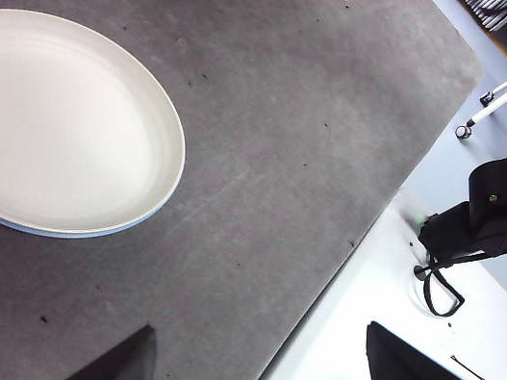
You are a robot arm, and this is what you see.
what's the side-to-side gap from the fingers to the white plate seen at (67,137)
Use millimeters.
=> left by 163 mm
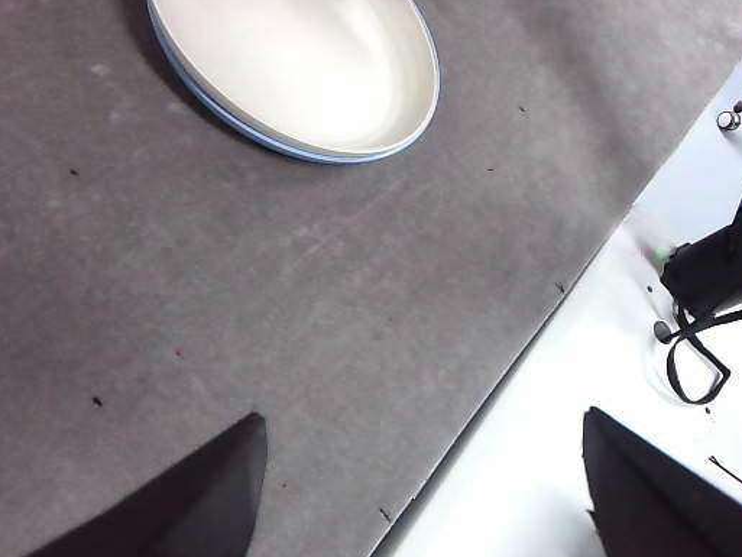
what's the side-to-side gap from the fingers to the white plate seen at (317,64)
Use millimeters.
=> left by 76 mm
